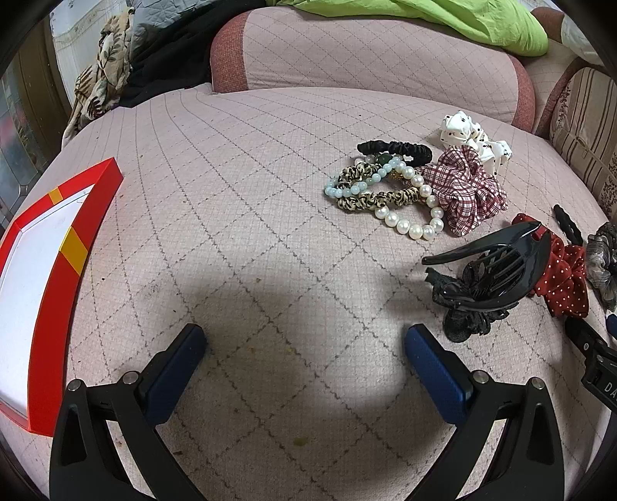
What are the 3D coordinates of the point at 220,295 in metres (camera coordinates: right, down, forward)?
(-0.046, 0.020, 0.121)

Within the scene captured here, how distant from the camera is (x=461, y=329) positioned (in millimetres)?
103

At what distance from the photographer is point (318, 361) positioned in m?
0.101

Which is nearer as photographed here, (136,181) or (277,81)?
(136,181)

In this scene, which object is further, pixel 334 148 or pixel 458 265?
pixel 334 148

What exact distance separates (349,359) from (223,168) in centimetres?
17.9

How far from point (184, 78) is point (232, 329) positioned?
62.0 cm

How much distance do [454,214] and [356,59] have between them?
0.402m

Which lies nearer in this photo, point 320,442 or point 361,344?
point 320,442

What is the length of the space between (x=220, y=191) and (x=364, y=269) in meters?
0.121

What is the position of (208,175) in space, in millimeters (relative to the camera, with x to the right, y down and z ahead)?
(-86, -72, 185)

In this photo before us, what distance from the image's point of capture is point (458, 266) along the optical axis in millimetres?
128

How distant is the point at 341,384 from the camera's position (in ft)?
0.308

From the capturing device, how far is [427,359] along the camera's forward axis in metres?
0.080

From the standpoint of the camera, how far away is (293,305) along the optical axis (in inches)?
4.64

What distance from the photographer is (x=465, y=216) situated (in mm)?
127

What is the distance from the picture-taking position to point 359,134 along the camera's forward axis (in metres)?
0.219
